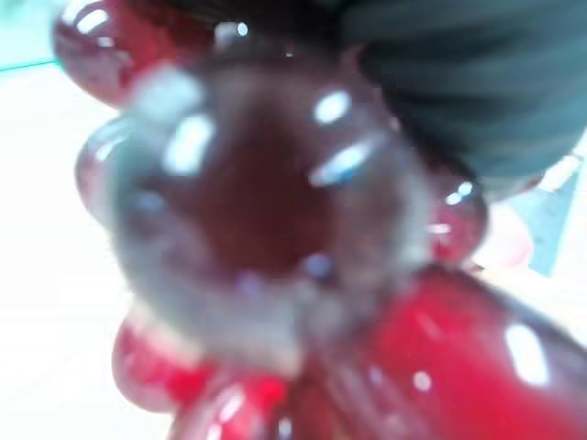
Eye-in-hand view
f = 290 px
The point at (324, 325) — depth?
0.070 metres.
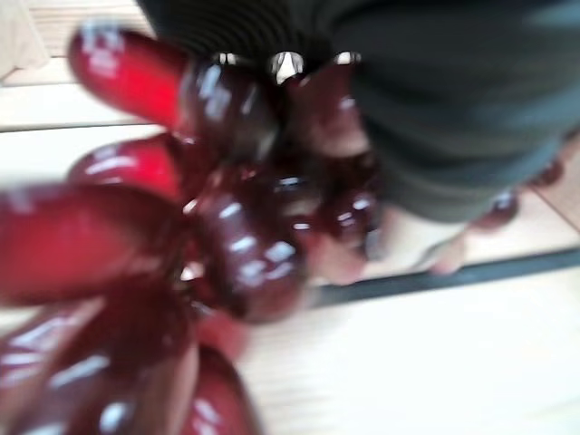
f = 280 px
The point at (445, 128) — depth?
0.048 metres.
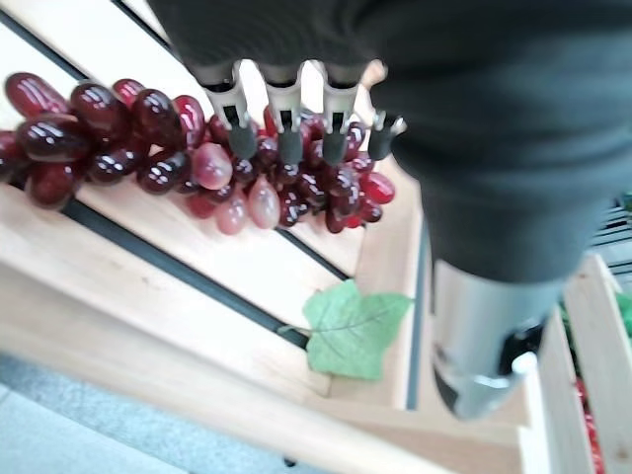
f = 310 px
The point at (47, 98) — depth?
0.152 metres.
